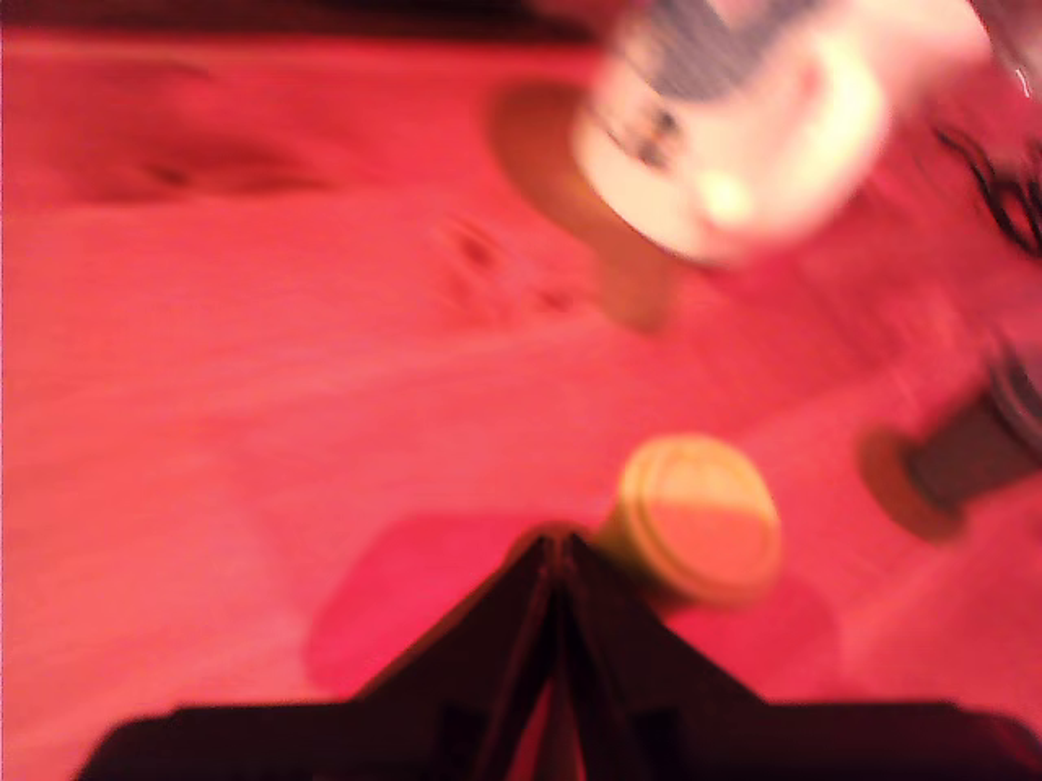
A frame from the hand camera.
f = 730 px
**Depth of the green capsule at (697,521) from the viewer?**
Around 117 millimeters.

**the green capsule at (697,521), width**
The green capsule at (697,521): about 28 millimeters.

